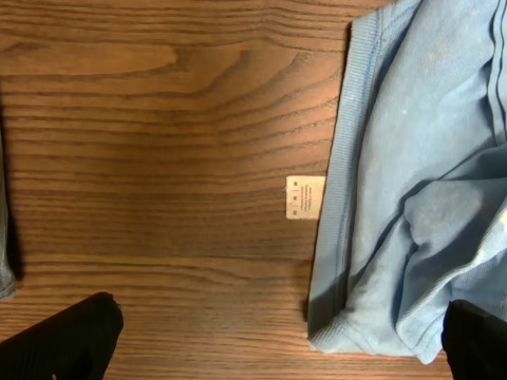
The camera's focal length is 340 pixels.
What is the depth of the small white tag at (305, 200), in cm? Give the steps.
Physical span ≈ 2.6 cm
Endpoints: (305, 176), (305, 219)
Apparent span = 219 - 176 = 43 px
Distance = focal length · physical span / apparent span = 340 · 2.6 / 43 = 20.6 cm
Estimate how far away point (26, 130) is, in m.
0.193
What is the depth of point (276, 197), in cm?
20.5
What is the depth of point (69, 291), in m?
0.215
